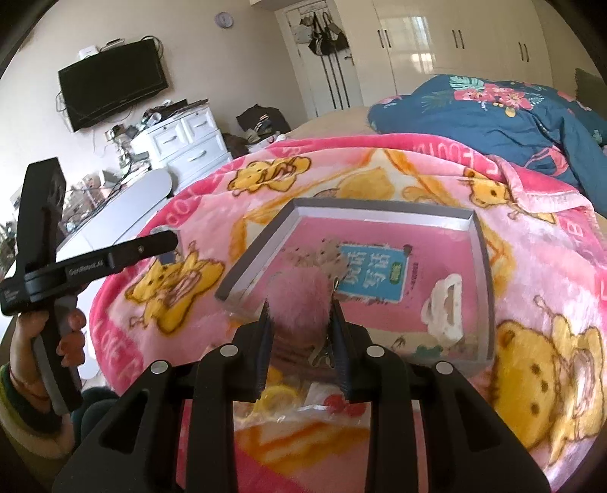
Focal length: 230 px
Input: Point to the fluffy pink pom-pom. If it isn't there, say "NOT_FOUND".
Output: (297, 300)
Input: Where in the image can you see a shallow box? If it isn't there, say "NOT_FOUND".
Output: (484, 266)
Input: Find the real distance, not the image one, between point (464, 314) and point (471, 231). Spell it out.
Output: fourteen centimetres
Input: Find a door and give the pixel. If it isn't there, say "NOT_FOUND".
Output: (347, 77)
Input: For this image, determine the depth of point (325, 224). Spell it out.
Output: thirty-eight centimetres
